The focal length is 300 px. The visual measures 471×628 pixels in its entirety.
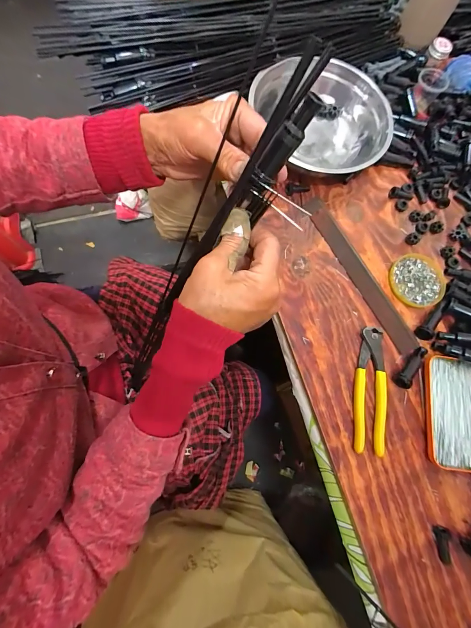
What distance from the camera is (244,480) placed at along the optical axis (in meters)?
1.05

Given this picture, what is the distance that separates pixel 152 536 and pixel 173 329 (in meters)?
0.88

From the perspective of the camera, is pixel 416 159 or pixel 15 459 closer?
pixel 15 459

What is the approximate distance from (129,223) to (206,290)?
115.6 centimetres

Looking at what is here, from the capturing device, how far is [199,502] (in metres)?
0.56

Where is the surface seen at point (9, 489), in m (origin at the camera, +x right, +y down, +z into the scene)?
(-0.140, 0.109, 0.186)

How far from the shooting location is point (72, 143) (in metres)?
0.28

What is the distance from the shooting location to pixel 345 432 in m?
0.40

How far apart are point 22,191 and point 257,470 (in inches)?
41.85

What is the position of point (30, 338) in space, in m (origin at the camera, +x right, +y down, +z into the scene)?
(-0.177, 0.021, 0.259)

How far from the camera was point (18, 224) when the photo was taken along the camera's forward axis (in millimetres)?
1127

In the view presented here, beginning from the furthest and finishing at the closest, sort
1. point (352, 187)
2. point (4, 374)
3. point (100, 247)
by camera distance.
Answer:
point (100, 247), point (352, 187), point (4, 374)

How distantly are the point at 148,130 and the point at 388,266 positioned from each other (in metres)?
0.39

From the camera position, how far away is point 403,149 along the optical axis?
52.6 centimetres

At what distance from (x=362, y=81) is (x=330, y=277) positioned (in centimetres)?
33.0

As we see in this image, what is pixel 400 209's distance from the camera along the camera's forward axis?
1.635 feet

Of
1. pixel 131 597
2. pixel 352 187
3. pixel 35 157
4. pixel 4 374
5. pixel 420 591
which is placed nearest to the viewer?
pixel 4 374

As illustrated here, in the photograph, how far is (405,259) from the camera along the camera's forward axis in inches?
18.63

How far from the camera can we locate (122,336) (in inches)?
20.53

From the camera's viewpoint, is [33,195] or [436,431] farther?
[436,431]

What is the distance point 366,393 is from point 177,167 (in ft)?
1.21

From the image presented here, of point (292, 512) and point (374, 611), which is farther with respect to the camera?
point (292, 512)

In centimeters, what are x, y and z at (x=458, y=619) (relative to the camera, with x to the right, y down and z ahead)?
(26.4, 36.2, 35.6)
